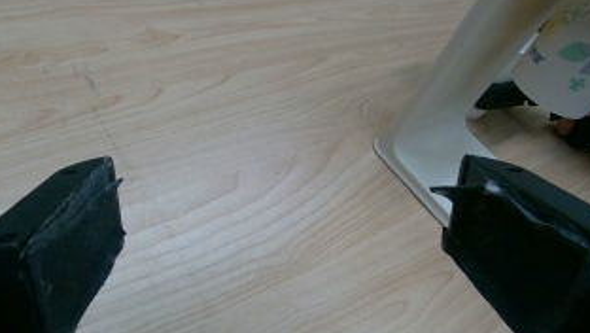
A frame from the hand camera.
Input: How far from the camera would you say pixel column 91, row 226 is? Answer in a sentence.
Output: Pixel column 91, row 226 lies at roughly 82 mm from the camera.
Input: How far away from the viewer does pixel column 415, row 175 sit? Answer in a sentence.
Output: The distance between the lens and pixel column 415, row 175 is 331 mm.
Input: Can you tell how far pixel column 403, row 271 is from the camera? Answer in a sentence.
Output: Along the camera's viewing axis, pixel column 403, row 271 is 280 mm out.
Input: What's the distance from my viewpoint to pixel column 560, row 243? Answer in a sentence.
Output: Looking through the camera, pixel column 560, row 243 is about 73 mm away.
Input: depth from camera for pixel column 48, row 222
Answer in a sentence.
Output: In this image, the depth of pixel column 48, row 222 is roughly 67 mm.
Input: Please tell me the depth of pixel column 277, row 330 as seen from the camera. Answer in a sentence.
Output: Looking through the camera, pixel column 277, row 330 is about 223 mm away.
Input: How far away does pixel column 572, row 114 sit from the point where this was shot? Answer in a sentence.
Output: The depth of pixel column 572, row 114 is 268 mm.
